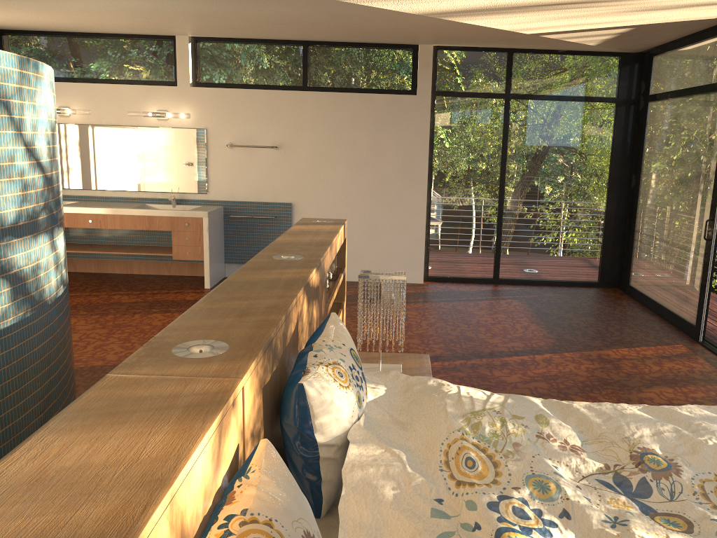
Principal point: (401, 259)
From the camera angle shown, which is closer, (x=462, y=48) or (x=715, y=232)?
(x=715, y=232)

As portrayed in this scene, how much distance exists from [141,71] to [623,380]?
5467 mm

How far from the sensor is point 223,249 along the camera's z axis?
6570 mm

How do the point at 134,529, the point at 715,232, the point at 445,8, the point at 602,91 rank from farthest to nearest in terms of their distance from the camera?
the point at 602,91
the point at 715,232
the point at 445,8
the point at 134,529

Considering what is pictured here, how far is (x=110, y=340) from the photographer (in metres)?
4.55

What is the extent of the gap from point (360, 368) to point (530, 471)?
0.63 meters

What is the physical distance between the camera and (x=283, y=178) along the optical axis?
6501 mm

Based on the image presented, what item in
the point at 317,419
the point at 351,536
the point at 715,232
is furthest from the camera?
the point at 715,232

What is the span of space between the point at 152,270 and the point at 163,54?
88.4 inches

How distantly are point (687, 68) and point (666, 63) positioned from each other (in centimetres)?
45

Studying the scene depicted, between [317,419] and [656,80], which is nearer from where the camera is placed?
[317,419]

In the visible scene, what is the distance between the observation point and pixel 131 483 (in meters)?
0.97

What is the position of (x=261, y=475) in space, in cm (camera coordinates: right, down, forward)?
(-29, 44, 128)

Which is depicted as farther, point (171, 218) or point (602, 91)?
point (602, 91)

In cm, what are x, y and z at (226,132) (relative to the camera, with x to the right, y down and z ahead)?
(-181, -131, 641)

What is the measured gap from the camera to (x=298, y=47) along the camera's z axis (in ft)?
20.8

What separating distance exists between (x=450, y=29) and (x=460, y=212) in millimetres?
2926

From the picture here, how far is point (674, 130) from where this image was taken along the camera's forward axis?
5564mm

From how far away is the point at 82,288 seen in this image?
19.7 ft

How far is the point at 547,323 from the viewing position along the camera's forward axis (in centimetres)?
539

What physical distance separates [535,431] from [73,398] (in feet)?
5.77

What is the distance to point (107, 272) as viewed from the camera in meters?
6.67

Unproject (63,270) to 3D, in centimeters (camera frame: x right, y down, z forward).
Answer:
(-125, 4, 228)
